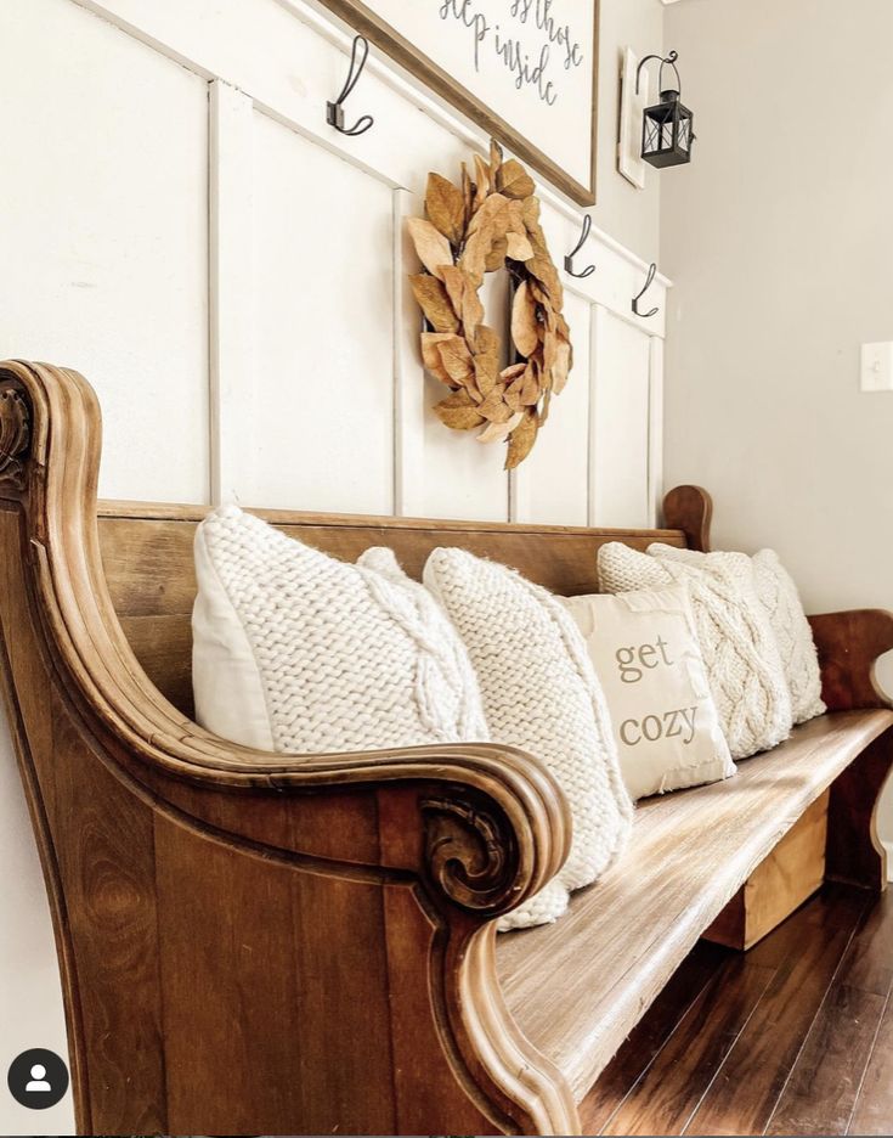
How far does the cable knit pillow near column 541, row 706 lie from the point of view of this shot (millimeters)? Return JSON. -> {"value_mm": 1774}
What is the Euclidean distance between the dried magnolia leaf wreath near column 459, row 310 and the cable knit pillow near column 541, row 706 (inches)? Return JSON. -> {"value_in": 30.6}
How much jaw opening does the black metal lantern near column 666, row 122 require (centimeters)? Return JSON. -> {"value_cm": 11.3}
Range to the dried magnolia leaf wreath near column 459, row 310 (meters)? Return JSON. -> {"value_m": 2.257}
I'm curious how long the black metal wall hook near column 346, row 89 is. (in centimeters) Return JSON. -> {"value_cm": 14.8}
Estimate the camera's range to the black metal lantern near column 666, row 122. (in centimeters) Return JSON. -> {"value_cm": 303.7}
